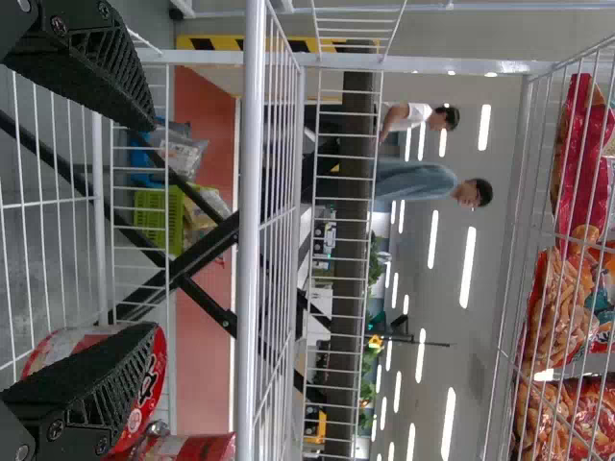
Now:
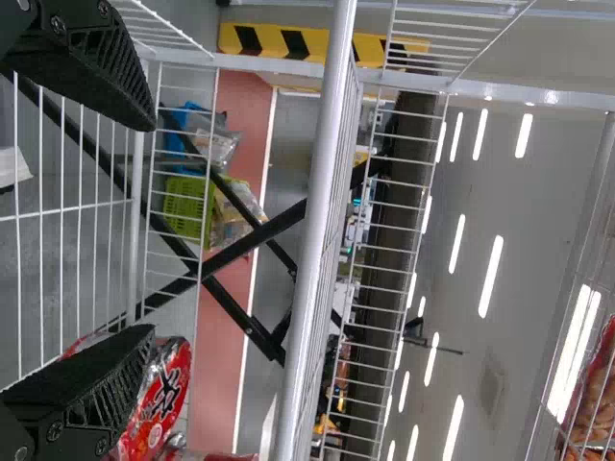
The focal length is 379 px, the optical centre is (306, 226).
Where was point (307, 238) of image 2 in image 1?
[246, 182]
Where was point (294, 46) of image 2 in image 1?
hidden
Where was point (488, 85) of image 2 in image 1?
[415, 59]
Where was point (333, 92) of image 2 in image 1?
[254, 49]
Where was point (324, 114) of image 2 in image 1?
[248, 70]
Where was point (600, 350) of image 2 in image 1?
[535, 280]
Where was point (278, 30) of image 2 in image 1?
[232, 39]
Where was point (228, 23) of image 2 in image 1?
[183, 36]
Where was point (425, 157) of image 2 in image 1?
[369, 131]
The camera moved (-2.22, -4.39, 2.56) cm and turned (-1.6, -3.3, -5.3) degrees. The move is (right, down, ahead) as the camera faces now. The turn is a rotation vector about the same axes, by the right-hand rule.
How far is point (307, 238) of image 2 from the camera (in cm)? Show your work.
Match in image 1: (246, 182)
Lens distortion: small
Corrected for the turn = (246, 182) rotated by (1.6, 3.3, 5.3) degrees = (273, 167)
Parallax in y = 167 - 238 = -71 px
Pixels from centre = 167 - 226 = -59 px
Depth = (focal length × move down - pixels from centre × move ahead) / parallax = (379 × (-4.39) - (-59) × 2.56) / (-71) = (-1663.81 - (-151.04)) / (-71) = -1512.77 / (-71) = 21.3 cm
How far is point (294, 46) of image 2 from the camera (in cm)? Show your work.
Match in image 1: hidden, so can't triangulate
Depth ≈ 143.2 cm
